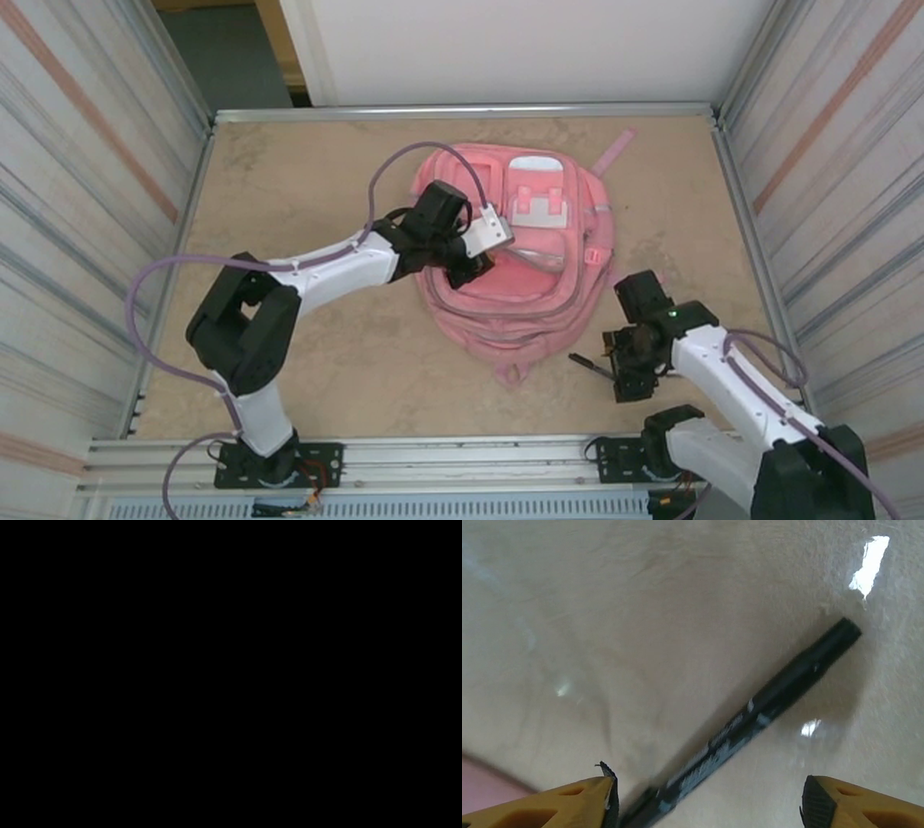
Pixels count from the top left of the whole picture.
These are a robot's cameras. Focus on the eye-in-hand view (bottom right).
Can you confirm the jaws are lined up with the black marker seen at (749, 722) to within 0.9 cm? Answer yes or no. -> no
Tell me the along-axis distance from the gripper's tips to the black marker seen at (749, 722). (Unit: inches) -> 0.4 in
